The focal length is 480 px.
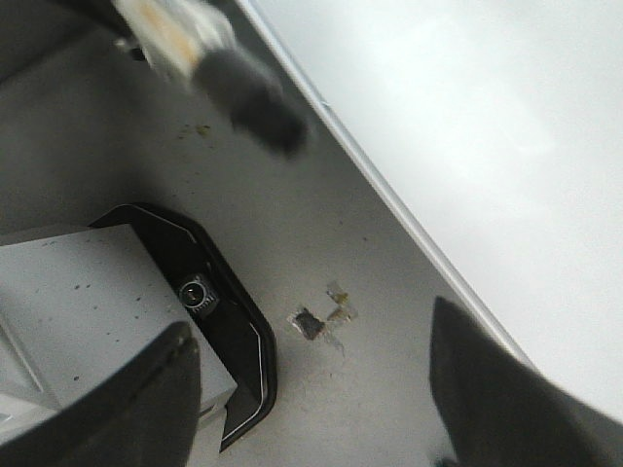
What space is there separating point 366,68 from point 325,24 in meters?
0.053

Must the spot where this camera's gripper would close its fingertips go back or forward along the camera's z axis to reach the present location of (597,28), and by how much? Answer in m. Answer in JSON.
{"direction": "forward", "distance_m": 0.145}

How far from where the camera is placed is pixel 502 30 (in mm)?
298

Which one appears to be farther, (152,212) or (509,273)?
(152,212)

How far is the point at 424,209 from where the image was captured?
16.14 inches

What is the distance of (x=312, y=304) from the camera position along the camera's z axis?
1066 millimetres

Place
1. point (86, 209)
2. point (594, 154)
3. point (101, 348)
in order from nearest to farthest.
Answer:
point (594, 154), point (101, 348), point (86, 209)

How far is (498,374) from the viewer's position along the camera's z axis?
0.083 metres

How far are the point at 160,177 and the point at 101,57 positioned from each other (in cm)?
33.6

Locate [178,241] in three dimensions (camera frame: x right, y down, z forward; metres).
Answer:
(-0.266, 0.040, 0.983)

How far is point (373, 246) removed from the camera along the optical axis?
1081 millimetres

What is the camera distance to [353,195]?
1.102 m

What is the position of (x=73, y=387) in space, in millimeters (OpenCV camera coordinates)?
(-277, 195, 570)

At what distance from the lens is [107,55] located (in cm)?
117.6

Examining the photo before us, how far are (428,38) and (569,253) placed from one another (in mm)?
177

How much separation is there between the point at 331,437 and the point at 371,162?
2.570 ft

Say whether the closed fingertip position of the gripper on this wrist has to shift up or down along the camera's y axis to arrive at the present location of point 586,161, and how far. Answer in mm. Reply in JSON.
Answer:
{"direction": "up", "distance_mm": 69}

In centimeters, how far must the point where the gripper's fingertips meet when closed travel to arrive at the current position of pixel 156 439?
4.3

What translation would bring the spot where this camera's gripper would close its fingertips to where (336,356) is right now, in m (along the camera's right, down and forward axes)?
(0.058, 0.261, 0.930)

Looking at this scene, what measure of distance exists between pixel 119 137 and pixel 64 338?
656mm

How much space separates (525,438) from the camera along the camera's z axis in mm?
70

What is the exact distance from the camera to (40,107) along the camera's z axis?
1.158 meters

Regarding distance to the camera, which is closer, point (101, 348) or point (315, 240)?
point (101, 348)

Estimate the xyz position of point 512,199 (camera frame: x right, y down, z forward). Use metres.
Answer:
(0.145, -0.016, 0.343)

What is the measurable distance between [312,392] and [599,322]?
2.573ft

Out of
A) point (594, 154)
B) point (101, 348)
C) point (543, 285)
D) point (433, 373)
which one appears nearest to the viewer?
point (433, 373)

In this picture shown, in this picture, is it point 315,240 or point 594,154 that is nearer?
point 594,154
